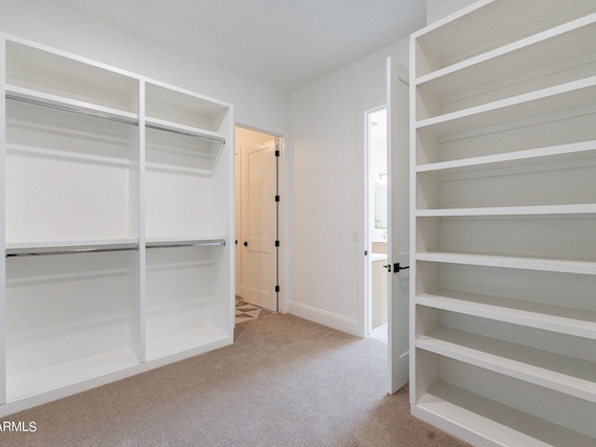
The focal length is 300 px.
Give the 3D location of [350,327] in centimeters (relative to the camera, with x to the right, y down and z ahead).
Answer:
(59, 117, 336)

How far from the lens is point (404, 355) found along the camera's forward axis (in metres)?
2.29

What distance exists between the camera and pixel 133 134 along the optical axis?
8.52 feet

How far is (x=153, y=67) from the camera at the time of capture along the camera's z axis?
9.55 ft

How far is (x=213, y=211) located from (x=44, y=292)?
1547mm

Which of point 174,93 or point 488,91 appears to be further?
point 174,93

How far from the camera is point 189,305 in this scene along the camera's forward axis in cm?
311

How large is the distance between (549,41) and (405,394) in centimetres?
227

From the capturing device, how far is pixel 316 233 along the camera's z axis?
12.3ft

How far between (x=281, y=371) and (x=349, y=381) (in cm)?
57

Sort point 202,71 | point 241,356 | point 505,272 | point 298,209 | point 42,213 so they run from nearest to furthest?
1. point 505,272
2. point 42,213
3. point 241,356
4. point 202,71
5. point 298,209

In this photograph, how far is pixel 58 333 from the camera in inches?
92.9

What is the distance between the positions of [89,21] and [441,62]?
2.89 metres

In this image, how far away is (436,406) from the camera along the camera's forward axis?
1.86m

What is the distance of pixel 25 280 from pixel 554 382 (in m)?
3.35

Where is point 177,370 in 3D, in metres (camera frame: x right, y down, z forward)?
(-1.01, 1.23, 2.49)

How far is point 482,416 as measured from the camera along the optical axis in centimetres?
176

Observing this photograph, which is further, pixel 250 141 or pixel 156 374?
pixel 250 141

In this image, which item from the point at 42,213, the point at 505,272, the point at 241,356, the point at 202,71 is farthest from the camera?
the point at 202,71

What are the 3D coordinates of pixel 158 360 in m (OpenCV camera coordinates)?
(-1.19, 1.17, 2.53)

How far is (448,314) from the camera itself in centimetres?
213

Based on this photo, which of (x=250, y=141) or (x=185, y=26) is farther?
(x=250, y=141)

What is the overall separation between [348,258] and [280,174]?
1.51 meters
